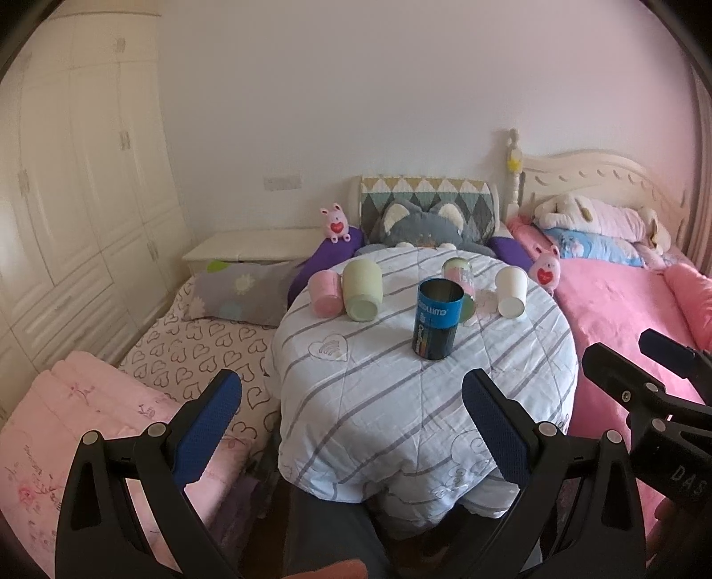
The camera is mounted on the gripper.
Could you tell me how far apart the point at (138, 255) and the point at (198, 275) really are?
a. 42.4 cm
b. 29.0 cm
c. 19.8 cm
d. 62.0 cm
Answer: d
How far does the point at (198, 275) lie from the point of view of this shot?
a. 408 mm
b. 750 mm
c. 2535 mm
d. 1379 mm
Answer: d
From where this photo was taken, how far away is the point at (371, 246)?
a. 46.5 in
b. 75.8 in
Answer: a
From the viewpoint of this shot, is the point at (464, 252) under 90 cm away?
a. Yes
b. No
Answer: a
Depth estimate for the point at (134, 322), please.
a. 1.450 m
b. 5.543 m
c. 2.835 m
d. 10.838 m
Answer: a
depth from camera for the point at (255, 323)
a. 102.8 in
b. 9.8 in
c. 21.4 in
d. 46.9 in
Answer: d
